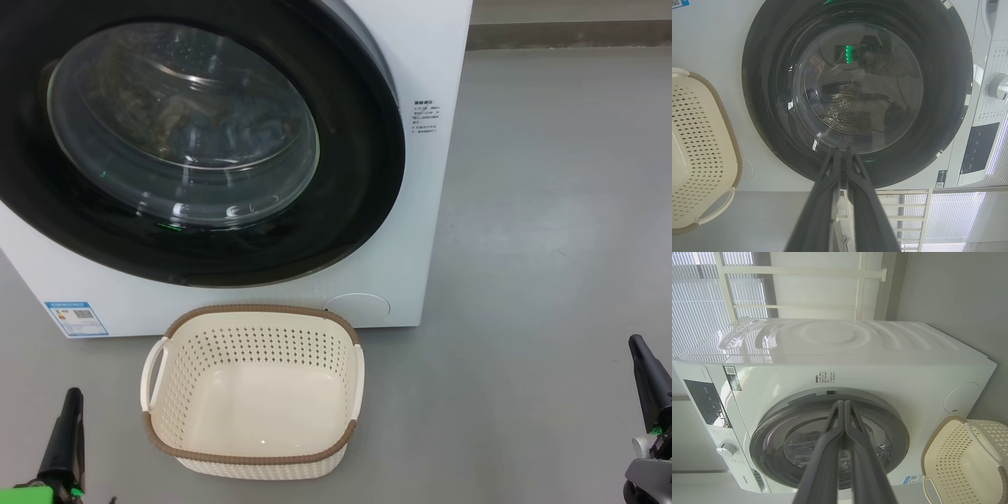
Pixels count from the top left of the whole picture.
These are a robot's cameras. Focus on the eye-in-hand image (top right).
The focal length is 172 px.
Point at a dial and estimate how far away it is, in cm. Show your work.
Pixel: (1002, 86)
Edge pixels: (998, 98), (1005, 74)
Size in pixels = sqrt((1005 - 998)**2 + (98 - 74)**2) = 25 px
Real size ~ 5.9 cm
Depth = focal length * real size / size in pixels = 172 * 5.9 / 25 = 40.6 cm
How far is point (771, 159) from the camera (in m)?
0.50
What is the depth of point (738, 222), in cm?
62.1
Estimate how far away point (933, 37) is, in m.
0.32
